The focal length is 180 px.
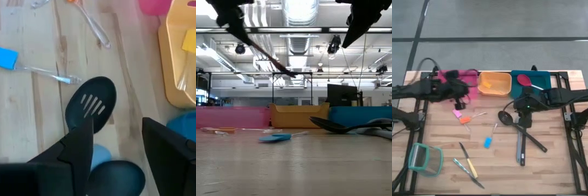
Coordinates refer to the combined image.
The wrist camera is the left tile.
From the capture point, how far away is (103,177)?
0.275m

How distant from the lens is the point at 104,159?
28.9 cm

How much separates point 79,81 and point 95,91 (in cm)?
3.8

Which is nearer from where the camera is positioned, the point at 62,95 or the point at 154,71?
the point at 62,95

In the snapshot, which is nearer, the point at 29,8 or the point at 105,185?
the point at 105,185

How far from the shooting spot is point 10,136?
282 millimetres

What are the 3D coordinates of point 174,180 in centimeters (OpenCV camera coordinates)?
(3.1, 3.3, 7.0)

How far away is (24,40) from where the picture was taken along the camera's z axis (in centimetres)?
31.7

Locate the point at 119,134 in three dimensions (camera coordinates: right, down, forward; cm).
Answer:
(3.8, 6.4, 31.0)

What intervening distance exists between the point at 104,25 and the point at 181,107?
21.5 centimetres

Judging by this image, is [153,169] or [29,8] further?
[29,8]

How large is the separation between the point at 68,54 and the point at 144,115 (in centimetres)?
17.7

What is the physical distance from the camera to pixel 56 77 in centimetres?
31.2

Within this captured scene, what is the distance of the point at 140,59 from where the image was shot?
1.141 ft

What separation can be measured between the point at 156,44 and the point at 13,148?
324 mm

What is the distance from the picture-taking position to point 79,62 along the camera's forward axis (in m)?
0.325

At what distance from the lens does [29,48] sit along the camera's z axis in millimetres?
315

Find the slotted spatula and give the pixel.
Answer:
[91, 102]
